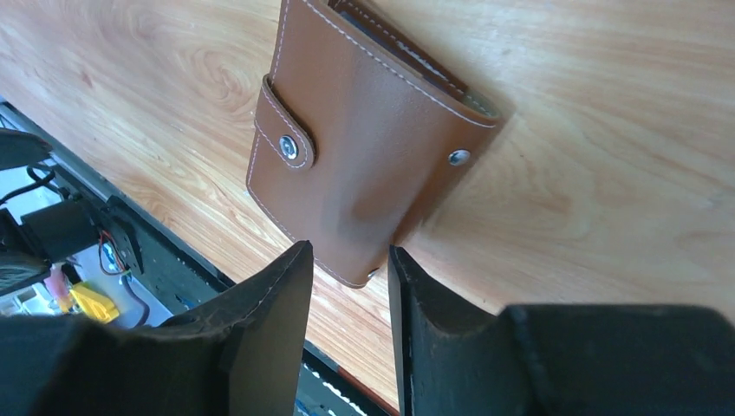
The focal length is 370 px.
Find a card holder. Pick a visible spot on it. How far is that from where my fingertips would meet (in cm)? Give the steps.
Where the fingertips would meet: at (348, 251), depth ≈ 14.9 cm
Card holder: at (374, 125), depth ≈ 12.0 cm
Forward = object depth − fingertip depth = 12.0 − 14.9 = -2.9 cm
Right of the fingertips ≈ 0.9 cm
Down from the fingertips ≈ -4.4 cm
Distance = √(forward² + right² + down²) = √((-2.9)² + 0.9² + (-4.4)²) = 5.3 cm
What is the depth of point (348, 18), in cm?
12.0
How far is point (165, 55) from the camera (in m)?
0.213
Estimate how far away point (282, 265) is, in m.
0.113
